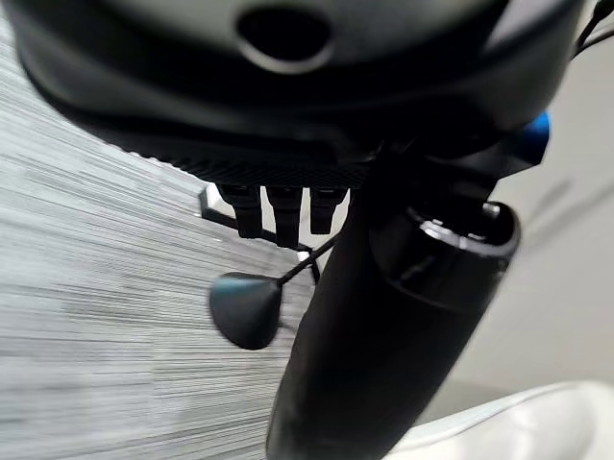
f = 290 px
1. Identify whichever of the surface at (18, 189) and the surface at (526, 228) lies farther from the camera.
The surface at (526, 228)
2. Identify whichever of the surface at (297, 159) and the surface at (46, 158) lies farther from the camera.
The surface at (46, 158)
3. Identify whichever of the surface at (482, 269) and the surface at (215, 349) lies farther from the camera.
The surface at (215, 349)
